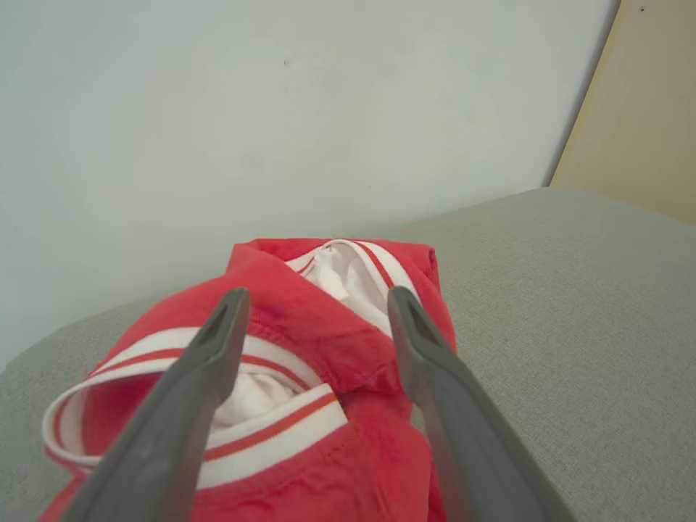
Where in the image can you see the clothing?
(302, 326)

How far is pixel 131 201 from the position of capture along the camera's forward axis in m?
0.396

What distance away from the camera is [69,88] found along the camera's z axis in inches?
12.63

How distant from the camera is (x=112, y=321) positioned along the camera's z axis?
10.30 inches

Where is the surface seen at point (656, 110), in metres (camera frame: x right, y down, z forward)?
(0.598, -0.292, 0.696)

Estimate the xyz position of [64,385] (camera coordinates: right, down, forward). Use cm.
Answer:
(-18.8, 8.2, 21.2)

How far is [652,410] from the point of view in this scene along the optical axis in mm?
223

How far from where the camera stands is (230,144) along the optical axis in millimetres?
431

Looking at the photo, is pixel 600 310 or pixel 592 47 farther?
pixel 592 47

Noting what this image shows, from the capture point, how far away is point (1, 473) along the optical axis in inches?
6.97

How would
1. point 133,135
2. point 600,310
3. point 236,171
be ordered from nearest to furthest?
point 600,310 → point 133,135 → point 236,171

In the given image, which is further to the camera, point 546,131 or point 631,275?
point 546,131

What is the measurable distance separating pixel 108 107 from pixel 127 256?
0.170m

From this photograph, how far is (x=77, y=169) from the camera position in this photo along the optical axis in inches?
13.91

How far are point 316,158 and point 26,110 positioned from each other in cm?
32.1

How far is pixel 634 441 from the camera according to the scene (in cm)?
20.2

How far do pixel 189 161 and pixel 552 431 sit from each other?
0.433m

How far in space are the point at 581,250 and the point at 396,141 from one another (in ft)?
0.998
